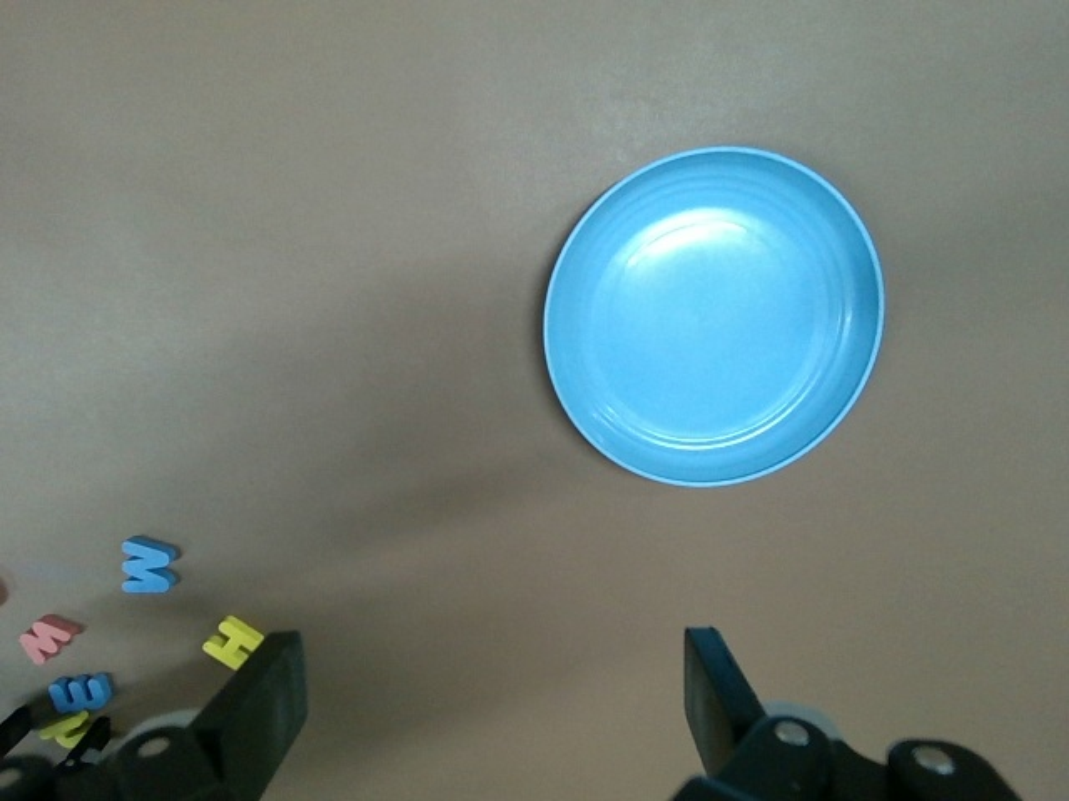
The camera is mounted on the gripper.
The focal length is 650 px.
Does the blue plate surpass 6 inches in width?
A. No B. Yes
B. Yes
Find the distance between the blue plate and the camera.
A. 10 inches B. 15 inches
B. 15 inches
